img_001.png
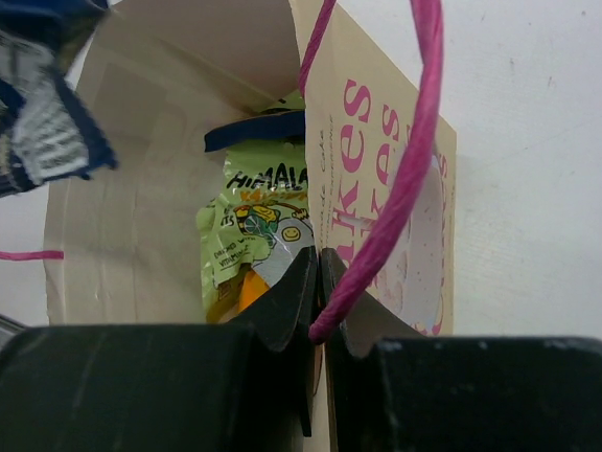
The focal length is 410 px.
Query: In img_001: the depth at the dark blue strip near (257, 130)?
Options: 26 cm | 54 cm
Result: 26 cm
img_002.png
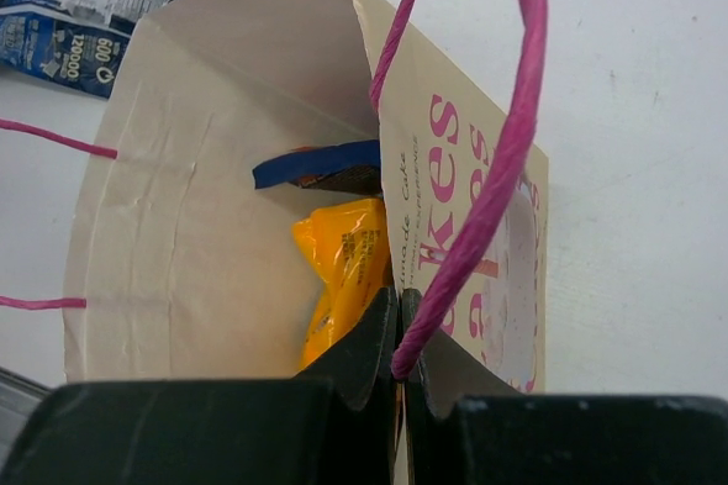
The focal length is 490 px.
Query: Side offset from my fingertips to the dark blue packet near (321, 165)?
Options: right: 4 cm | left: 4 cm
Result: left: 4 cm
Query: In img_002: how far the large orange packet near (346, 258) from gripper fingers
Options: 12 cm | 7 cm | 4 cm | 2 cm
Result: 12 cm
